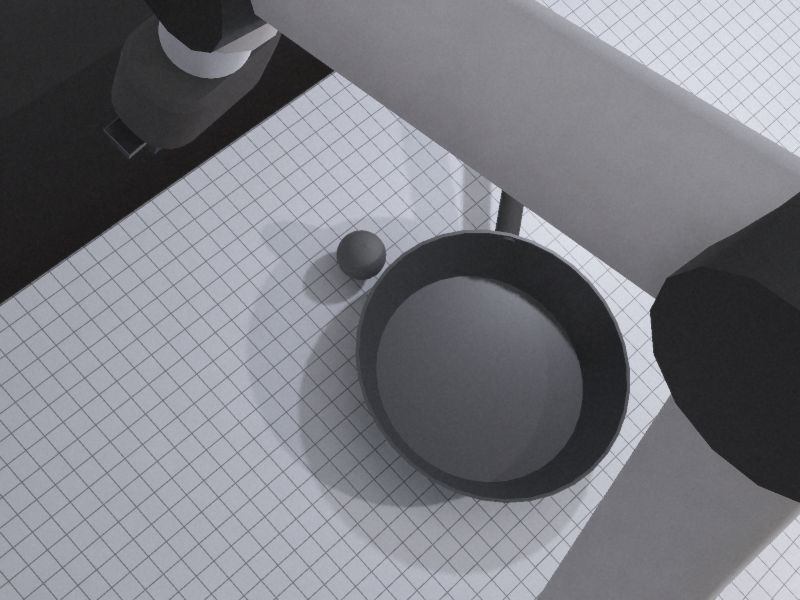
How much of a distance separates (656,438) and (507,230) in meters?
0.631

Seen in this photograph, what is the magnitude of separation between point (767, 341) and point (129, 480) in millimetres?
723

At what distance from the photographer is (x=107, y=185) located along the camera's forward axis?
156.6 cm

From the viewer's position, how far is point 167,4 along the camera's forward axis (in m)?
0.609

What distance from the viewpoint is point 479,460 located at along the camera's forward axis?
1105mm

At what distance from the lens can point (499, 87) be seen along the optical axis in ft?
1.577

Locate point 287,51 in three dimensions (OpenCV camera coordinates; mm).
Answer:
(-141, -312, 1653)

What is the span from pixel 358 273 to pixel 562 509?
0.864ft

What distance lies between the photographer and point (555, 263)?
115.2 cm

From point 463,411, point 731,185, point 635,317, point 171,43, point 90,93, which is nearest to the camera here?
point 731,185

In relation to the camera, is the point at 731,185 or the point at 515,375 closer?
the point at 731,185

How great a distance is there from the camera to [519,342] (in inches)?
45.47

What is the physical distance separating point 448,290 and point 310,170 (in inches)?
6.41

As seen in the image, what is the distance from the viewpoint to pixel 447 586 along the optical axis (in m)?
1.063

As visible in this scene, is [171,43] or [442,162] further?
[442,162]

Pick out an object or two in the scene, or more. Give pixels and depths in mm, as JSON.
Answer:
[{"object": "ball", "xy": [361, 255], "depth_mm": 1107}]

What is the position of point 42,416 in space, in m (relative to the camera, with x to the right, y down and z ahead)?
(-0.280, 0.091, 1.033)

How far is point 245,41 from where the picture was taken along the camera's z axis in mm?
655
